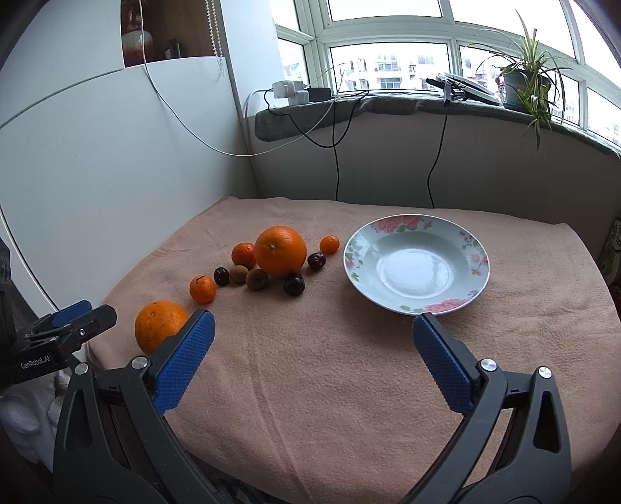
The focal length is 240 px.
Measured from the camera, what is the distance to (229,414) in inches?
6.34

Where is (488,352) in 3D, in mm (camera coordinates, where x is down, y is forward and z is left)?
(101, 162, -166)

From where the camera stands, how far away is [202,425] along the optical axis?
151mm

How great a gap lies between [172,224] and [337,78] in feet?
3.789

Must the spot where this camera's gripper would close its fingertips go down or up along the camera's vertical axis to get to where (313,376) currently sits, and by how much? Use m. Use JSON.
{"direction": "down", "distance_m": 0.080}

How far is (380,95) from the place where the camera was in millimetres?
437

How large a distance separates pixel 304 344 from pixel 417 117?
0.476 m

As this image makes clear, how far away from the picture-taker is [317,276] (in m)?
0.301

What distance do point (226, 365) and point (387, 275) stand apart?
0.673ft

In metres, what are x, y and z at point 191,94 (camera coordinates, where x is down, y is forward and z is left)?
(-0.345, 0.416, 0.276)

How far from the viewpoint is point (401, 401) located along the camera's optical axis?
152 mm

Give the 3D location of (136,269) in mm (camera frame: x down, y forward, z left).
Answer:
(47, 362, 334)

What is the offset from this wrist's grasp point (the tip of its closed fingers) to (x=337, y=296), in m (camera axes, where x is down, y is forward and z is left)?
(0.022, 0.138, -0.028)

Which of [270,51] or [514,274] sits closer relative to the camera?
[514,274]

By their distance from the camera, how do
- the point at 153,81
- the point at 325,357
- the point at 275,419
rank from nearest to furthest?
the point at 275,419, the point at 325,357, the point at 153,81

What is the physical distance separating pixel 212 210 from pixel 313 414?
48.9 cm

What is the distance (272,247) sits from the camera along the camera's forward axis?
0.869 ft

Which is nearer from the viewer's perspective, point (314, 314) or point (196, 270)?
point (314, 314)

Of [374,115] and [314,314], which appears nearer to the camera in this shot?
[314,314]

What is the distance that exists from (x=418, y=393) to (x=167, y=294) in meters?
0.345

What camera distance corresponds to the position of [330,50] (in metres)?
0.960

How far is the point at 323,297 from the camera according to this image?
270 millimetres

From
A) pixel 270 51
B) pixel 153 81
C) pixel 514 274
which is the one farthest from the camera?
pixel 270 51

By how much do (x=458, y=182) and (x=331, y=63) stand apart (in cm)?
101.7

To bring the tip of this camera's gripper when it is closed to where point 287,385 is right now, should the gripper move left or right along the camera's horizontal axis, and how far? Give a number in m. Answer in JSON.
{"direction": "left", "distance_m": 0.023}

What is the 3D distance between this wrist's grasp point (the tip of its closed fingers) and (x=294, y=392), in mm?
104

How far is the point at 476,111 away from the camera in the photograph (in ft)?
1.162
